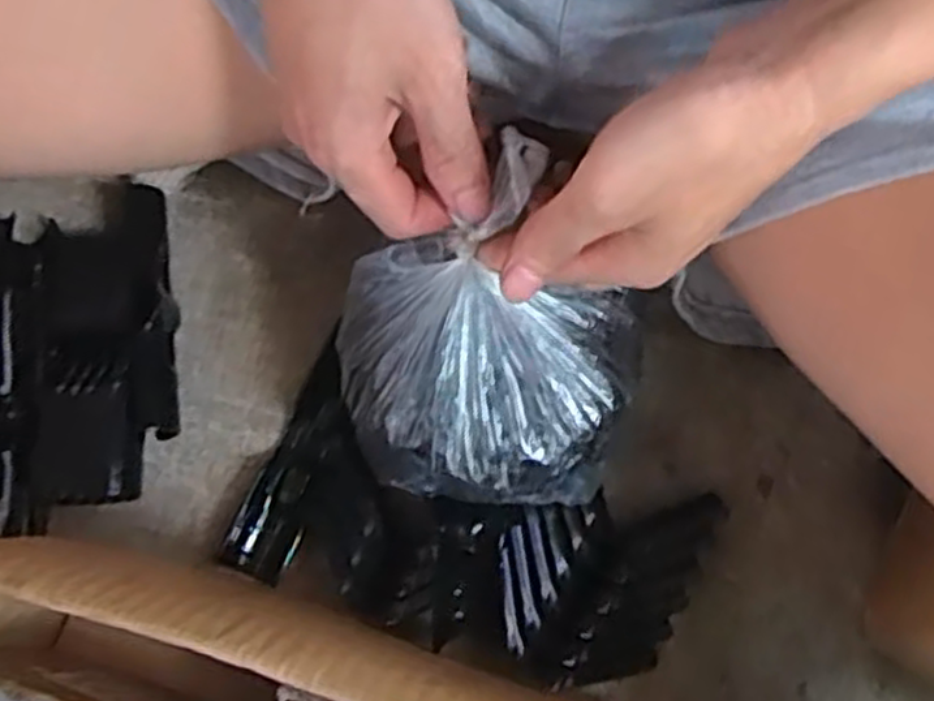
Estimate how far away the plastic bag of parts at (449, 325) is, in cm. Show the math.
Opposite edges: (505, 127), (505, 504)
Physical span ≈ 16.8 cm
Apparent span = 504 − 127 = 377 px
Focal length ≈ 940 px
Distance from the camera = focal length × physical span ÷ apparent span = 940 × 16.8 ÷ 377 = 41.9 cm
